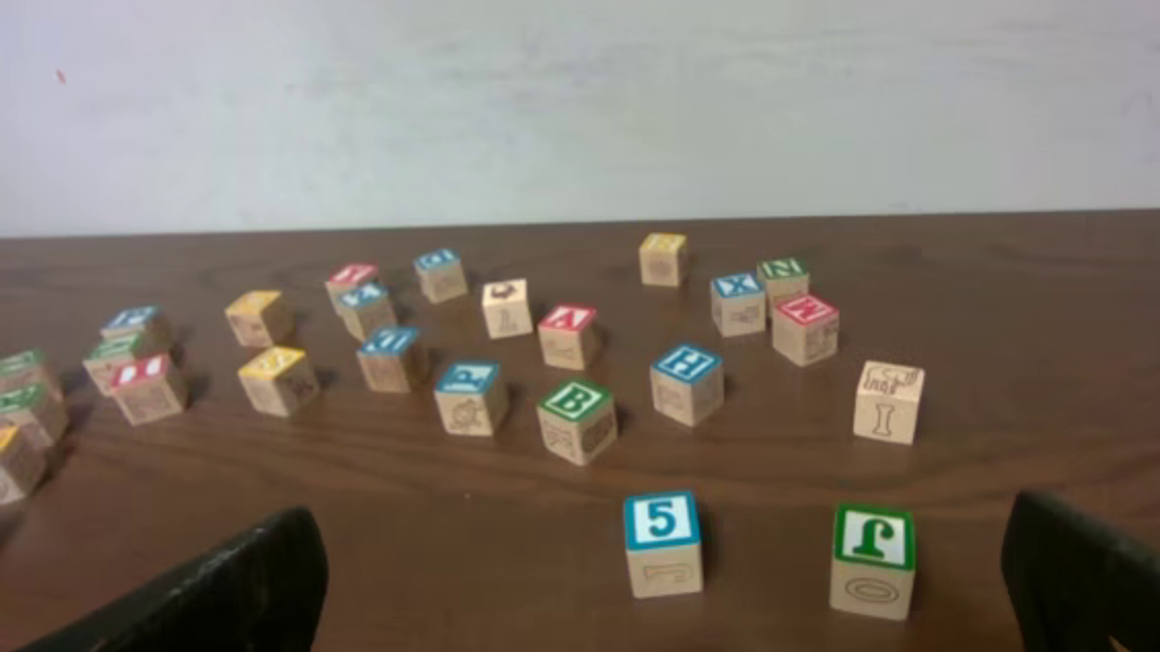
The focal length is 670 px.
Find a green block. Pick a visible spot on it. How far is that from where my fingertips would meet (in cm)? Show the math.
Where the fingertips would meet: at (650, 565), depth ≈ 9.5 cm
Green block: at (875, 529), depth ≈ 26.4 cm
Forward = object depth - fingertip depth = 26.4 - 9.5 = 16.9 cm
Right of the fingertips ≈ 8.9 cm
Down from the fingertips ≈ 4.8 cm
Total distance = √(forward² + right² + down²) = √(16.9² + 8.9² + 4.8²) = 19.7 cm
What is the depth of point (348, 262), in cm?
61.0
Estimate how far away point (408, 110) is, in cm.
60.8
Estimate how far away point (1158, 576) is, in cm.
6.8
